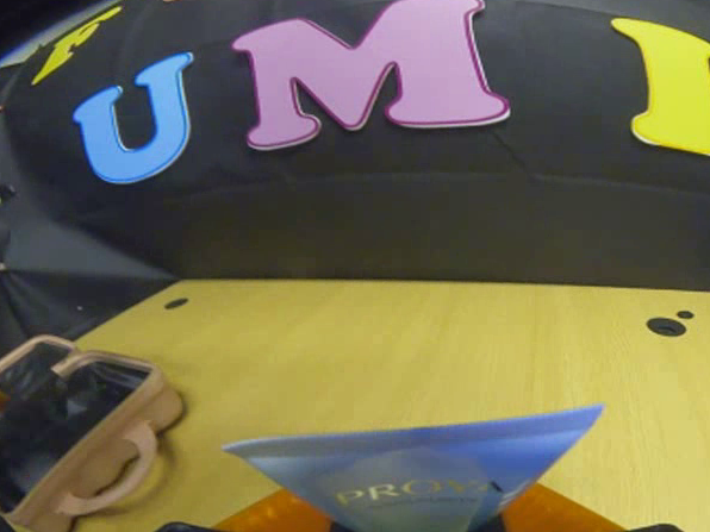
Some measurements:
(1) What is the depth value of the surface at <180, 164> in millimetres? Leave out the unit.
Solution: 609
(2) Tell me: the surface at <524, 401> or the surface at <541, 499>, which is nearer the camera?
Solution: surface at <541, 499>
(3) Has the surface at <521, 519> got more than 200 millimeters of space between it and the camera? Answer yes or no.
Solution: no
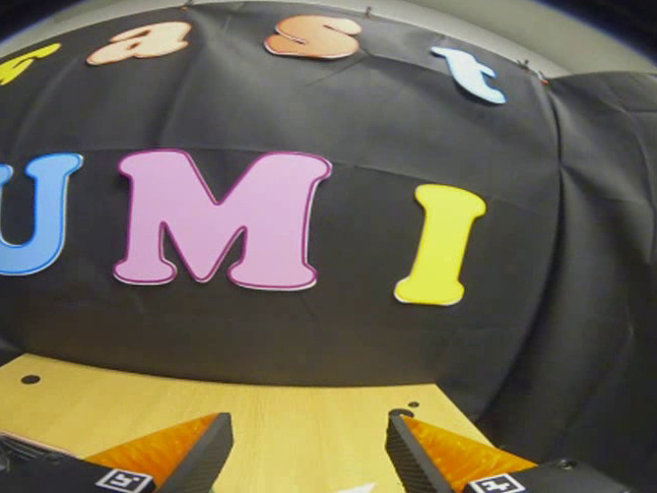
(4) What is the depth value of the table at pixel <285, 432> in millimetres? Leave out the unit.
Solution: 459
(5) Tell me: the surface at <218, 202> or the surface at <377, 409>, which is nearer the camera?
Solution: surface at <218, 202>
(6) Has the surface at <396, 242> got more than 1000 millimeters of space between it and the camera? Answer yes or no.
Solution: no
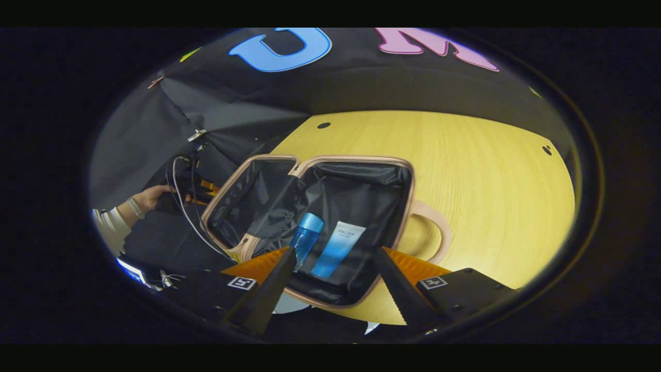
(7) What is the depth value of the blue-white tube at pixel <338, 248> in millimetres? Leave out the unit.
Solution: 256
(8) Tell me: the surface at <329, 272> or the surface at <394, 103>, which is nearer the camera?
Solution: surface at <329, 272>
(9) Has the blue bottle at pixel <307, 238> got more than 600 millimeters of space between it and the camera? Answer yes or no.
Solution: no
